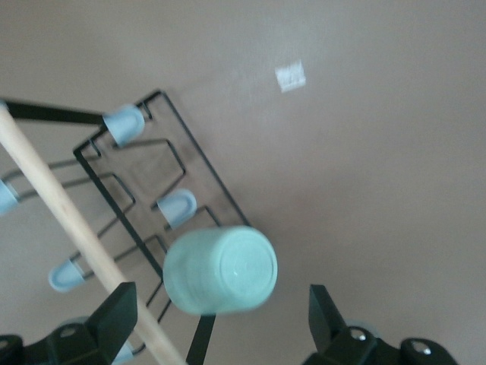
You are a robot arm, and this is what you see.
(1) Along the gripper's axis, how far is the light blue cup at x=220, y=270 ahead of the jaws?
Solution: about 1.7 inches
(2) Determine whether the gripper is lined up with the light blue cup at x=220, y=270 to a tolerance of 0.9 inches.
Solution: yes
